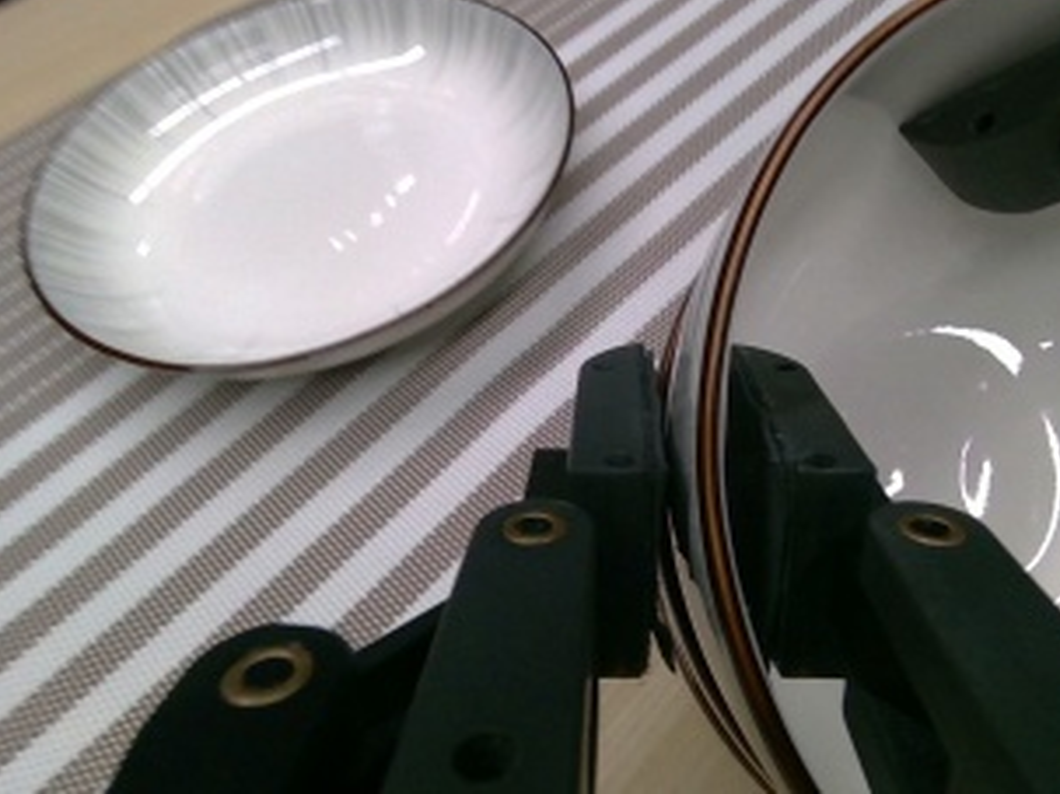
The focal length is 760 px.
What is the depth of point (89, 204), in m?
0.26
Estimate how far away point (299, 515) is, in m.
0.21
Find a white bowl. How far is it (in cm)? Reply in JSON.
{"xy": [292, 190], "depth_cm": 27.6}
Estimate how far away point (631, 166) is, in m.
0.28
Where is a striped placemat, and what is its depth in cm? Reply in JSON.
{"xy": [131, 512], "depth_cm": 21.6}
